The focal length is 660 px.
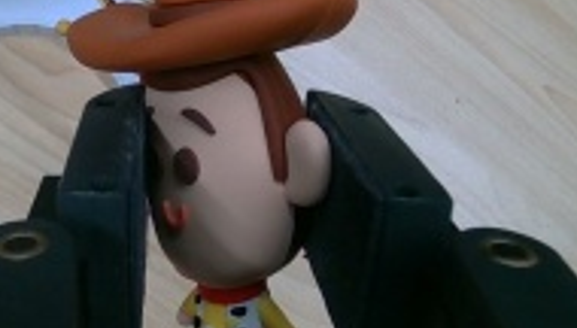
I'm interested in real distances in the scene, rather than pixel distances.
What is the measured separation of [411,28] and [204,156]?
0.302 metres

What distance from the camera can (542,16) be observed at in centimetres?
39.9

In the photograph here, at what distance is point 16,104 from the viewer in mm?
320

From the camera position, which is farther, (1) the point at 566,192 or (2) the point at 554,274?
(1) the point at 566,192

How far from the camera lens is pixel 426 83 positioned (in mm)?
377

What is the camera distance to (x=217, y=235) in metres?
0.096

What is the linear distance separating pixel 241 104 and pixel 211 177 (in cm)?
1.2

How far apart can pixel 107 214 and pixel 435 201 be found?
38 millimetres

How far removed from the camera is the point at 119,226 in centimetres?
7.7

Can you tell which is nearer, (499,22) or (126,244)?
(126,244)

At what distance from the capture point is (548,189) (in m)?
0.388

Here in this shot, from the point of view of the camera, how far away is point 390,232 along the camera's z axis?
79 millimetres

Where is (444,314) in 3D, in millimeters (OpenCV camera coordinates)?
(17, 17, 79)

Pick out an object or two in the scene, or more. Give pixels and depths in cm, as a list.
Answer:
- cowboy figure keychain (229, 183): 9.5 cm

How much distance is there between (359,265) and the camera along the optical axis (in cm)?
8.3

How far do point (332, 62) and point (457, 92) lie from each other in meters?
0.071

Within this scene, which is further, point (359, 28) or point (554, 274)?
point (359, 28)

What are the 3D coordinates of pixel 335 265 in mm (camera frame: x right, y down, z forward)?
(6, 14, 92)
